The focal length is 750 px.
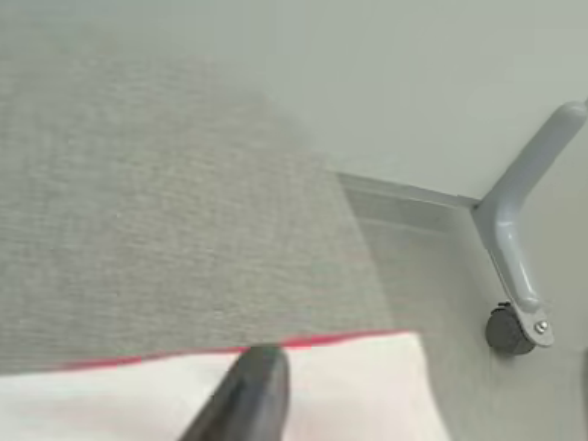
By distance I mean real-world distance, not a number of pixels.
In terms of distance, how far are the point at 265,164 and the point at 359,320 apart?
0.077 meters

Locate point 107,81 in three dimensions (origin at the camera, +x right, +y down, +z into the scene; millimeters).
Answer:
(-67, -50, 295)

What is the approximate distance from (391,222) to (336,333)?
2.262 ft

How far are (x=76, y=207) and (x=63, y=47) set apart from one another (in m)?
0.083

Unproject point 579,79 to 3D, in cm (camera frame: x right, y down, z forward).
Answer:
(29.7, -14.7, 76.7)

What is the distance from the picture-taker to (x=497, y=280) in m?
0.995

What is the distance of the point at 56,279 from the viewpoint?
0.219 meters

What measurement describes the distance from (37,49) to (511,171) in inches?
26.07

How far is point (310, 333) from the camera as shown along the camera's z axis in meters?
0.256

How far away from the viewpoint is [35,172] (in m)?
0.243

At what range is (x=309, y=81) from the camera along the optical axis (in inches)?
27.78

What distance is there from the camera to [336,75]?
70.5cm

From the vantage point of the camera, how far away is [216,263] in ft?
0.840

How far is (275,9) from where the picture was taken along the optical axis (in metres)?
0.644

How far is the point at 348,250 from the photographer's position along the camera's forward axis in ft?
0.991

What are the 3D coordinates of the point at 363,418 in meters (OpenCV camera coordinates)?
(0.022, 0.062, 0.228)
